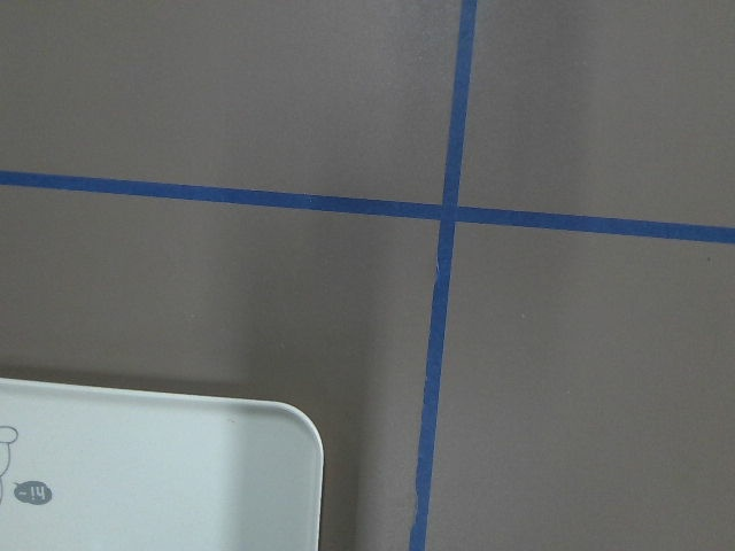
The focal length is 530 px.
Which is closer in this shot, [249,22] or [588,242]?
[588,242]

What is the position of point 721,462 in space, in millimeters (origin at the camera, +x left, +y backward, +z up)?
(-224, -333, -119)

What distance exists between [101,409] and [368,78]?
291 millimetres

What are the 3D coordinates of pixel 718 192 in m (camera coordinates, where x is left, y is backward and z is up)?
(-0.223, -0.336, 0.052)

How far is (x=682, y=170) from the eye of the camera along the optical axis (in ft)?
1.110

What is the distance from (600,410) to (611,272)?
89 mm

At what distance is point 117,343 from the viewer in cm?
36.8

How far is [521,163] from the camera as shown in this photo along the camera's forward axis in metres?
0.347

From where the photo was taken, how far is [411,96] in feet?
1.162

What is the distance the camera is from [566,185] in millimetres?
344

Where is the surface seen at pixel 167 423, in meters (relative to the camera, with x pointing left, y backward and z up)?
(0.137, -0.360, -0.102)

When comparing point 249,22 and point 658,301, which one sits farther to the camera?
point 249,22

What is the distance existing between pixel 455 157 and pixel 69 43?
0.286 m

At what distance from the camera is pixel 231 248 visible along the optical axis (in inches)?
14.28

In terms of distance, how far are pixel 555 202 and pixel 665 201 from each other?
2.72 inches

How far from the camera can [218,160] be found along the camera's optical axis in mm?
365

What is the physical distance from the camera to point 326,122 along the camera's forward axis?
359 mm

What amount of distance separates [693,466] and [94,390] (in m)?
0.398

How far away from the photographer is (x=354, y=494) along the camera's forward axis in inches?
13.86

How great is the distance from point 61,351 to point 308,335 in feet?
0.578

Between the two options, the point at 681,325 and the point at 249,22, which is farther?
the point at 249,22
